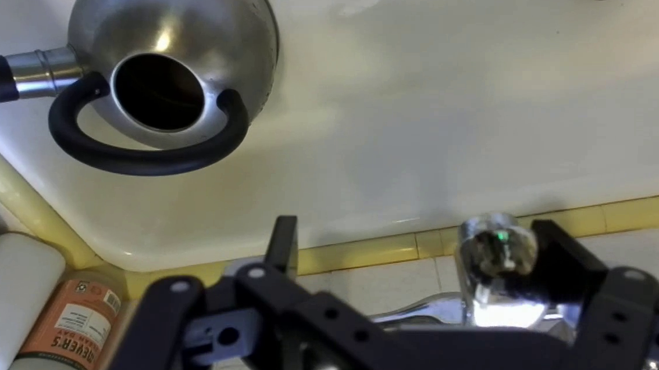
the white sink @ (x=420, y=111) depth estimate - 503 mm
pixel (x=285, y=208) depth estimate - 472 mm
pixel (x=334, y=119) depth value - 518 mm
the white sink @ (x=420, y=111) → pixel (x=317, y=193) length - 157 mm
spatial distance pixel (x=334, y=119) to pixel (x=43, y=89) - 293 mm
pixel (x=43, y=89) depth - 348 mm
